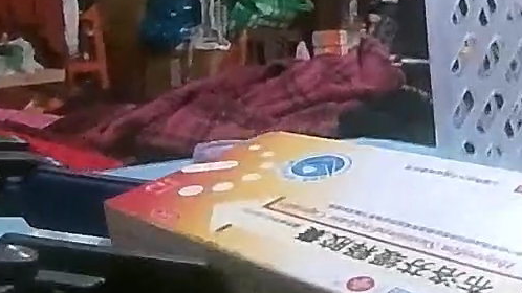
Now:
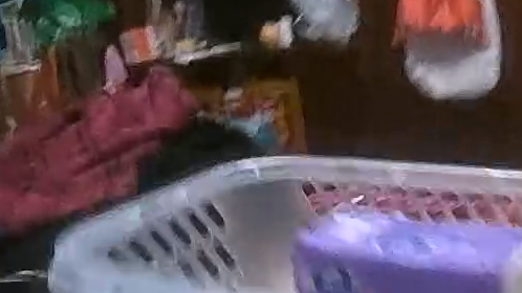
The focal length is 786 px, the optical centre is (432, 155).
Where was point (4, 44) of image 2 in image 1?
[197, 20]
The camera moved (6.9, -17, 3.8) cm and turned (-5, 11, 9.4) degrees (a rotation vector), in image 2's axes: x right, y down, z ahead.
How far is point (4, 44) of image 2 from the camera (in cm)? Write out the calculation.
Same point in image 1: (197, 20)
Lens distortion: too large to triangulate
Estimated depth ~ 298.7 cm
